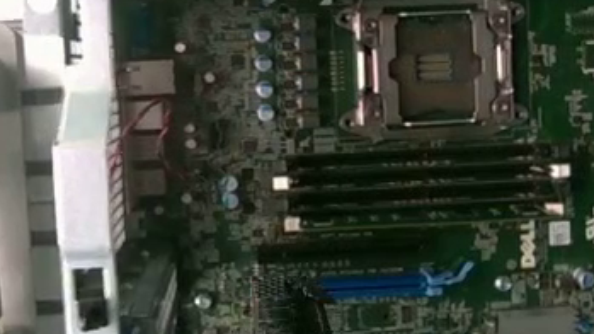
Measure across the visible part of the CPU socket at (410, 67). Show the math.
Actual size ≈ 8.4 cm
Edge pixels: (356, 69), (511, 64)
Size in pixels = √((511 − 356)² + (69 − 64)²) = 155 px
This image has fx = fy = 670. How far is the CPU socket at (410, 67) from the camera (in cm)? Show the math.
Depth = focal length × actual size ÷ size in pixels = 670 × 8.4 ÷ 155 = 36.3 cm
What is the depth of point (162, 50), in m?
0.352
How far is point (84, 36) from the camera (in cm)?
22.3
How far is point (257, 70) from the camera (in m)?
0.358
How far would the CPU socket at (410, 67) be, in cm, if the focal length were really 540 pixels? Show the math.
Depth = focal length × actual size ÷ size in pixels = 540 × 8.4 ÷ 155 = 29.3 cm
